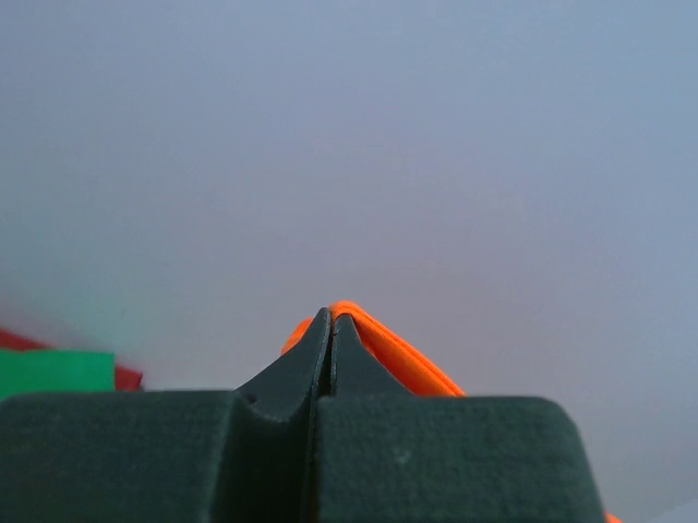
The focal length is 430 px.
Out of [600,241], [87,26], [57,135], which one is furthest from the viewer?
[600,241]

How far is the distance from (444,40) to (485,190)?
14.6 cm

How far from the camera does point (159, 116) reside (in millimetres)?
394

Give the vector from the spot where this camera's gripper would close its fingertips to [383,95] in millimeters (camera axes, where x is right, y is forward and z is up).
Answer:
(35, 234, 173)

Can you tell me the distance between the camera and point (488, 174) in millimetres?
423

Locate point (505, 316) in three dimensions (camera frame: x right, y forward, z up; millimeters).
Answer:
(187, 520, -61)

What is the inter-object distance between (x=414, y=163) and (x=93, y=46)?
11.93 inches

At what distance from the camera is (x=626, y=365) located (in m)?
0.565

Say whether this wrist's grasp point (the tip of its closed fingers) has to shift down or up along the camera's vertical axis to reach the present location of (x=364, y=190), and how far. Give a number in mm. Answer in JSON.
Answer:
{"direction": "up", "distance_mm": 96}

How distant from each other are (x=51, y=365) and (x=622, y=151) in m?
0.663

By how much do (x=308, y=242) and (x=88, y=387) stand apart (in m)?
0.314

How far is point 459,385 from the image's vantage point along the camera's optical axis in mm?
588

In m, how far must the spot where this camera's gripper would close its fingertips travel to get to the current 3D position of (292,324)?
0.393

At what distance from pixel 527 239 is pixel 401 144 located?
6.91 inches

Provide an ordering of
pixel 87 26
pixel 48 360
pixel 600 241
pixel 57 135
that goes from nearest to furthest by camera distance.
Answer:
pixel 87 26
pixel 57 135
pixel 600 241
pixel 48 360

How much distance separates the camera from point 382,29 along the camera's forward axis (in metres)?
0.357

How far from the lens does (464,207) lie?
1.449ft

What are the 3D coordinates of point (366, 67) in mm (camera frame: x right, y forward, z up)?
(13, 371, 174)

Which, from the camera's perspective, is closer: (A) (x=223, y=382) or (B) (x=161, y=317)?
(B) (x=161, y=317)

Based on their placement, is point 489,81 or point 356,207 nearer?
point 489,81

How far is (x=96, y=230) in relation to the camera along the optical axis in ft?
1.518

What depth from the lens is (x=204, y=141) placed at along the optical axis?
40.6cm

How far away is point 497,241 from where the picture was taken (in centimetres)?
46.2

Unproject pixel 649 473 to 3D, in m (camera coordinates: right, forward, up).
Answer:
(0.496, 0.705, -0.345)

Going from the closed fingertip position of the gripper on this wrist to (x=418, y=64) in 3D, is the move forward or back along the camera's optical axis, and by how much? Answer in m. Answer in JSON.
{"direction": "forward", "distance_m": 0.221}

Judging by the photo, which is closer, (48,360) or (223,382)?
(48,360)

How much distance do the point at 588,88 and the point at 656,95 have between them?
0.211 ft
